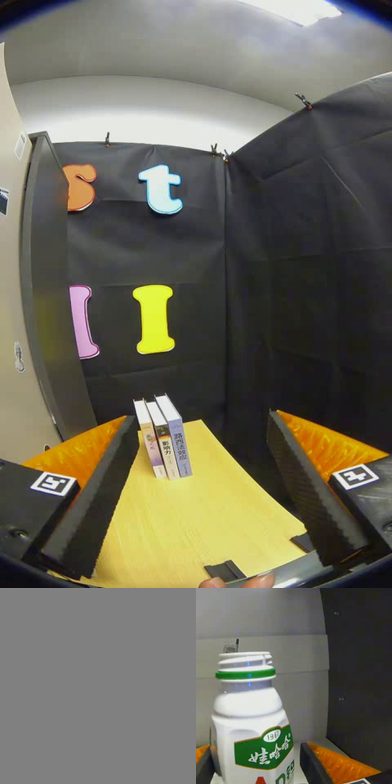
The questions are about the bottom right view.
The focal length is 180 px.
- How far is the bottle at x=251, y=737 from me, looking through this camera?
1) 9.6 cm
2) 3.0 cm
3) 5.4 cm
- 1)
- Which one is more distant from the lens: the point at x=379, y=725 or the point at x=338, y=676?
1) the point at x=379, y=725
2) the point at x=338, y=676
- 2)
- Give the depth of the point at x=196, y=688 relative to the camera.
1) 50.2 cm
2) 29.0 cm
- 2)
- The point at x=266, y=611 or the point at x=262, y=708, which one's closer?
1) the point at x=266, y=611
2) the point at x=262, y=708
- 2)
